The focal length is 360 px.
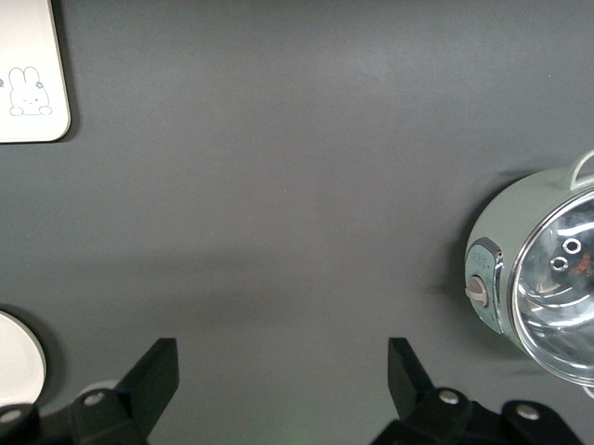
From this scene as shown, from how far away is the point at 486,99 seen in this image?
1.570ft

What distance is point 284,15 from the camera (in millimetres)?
463

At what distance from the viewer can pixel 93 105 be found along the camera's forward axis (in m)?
0.494

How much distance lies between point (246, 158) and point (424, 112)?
252 mm

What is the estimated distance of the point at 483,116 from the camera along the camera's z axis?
1.586ft

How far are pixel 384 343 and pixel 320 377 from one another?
0.387 feet

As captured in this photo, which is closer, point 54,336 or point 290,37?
point 290,37

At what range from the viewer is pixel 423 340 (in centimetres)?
55.9

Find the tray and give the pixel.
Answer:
[32,74]

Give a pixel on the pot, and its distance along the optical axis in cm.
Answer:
(547, 286), 49.9 cm

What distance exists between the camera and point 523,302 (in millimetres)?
502

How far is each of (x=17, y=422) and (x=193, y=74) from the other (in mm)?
467

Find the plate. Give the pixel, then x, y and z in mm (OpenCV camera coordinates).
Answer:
(19, 370), at (-458, 240, 582)

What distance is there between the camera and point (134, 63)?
0.481 m

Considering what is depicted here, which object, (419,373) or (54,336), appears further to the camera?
(54,336)

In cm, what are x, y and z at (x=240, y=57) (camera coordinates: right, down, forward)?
(-7.8, -22.1, 47.6)

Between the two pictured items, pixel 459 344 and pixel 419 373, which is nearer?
pixel 419 373

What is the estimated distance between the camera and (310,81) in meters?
0.480

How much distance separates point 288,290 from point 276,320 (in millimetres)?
53

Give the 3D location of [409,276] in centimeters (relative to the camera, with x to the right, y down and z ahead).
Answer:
(16.5, 7.9, 53.7)
